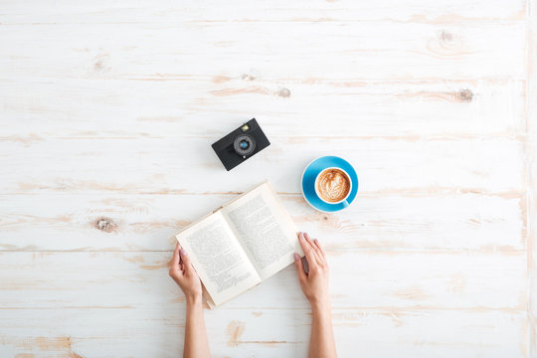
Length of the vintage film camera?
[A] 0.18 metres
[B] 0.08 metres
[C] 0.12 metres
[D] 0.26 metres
C
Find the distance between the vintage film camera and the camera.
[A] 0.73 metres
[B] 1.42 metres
B
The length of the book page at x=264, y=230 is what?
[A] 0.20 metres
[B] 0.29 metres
A
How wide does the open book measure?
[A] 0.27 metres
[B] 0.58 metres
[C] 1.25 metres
A
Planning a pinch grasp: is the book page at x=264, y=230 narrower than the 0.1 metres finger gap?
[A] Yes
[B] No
B
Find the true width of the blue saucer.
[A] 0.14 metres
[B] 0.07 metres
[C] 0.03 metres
A
